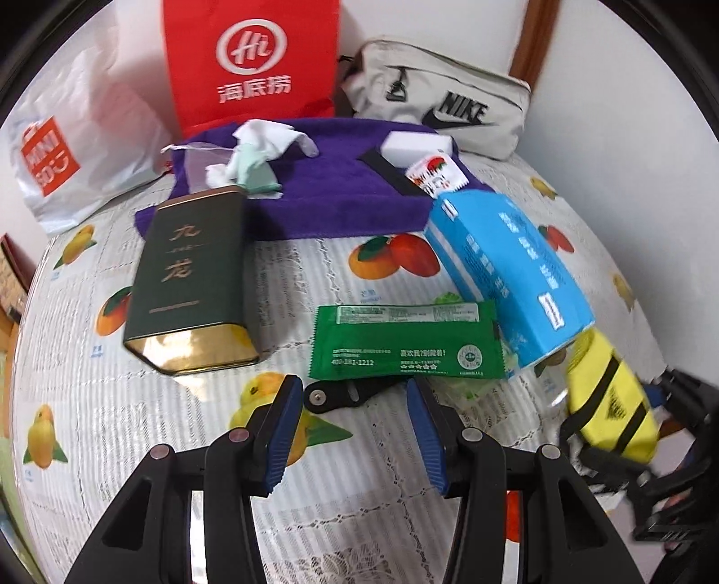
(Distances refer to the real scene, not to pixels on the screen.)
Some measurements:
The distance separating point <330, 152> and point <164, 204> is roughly 22.9 cm.
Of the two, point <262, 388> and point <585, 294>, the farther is point <585, 294>.
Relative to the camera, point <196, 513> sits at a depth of 11.9 cm.
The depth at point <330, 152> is 31.7 cm.
